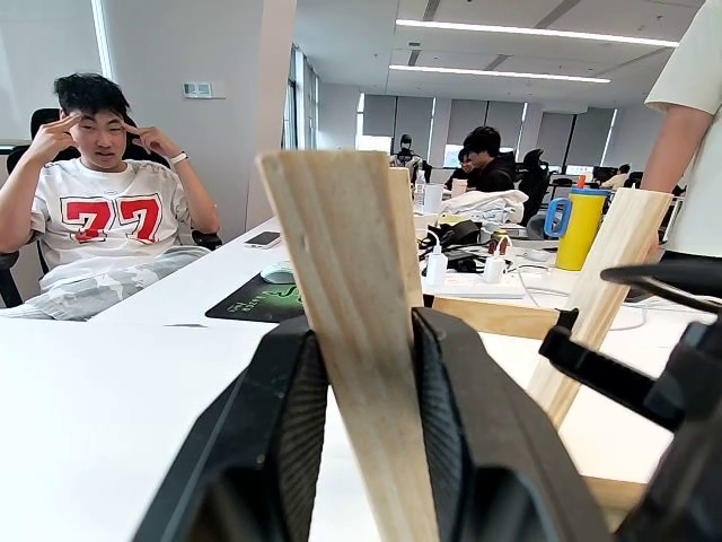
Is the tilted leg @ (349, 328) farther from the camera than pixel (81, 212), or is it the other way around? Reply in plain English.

Farther: pixel (81, 212)

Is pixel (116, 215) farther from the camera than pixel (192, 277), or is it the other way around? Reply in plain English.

Farther: pixel (116, 215)

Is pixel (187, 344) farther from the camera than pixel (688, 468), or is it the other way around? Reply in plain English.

Farther: pixel (187, 344)

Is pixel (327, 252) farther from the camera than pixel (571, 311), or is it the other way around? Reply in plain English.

Farther: pixel (571, 311)

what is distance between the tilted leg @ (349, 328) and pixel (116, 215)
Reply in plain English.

It's about 141.5 cm.

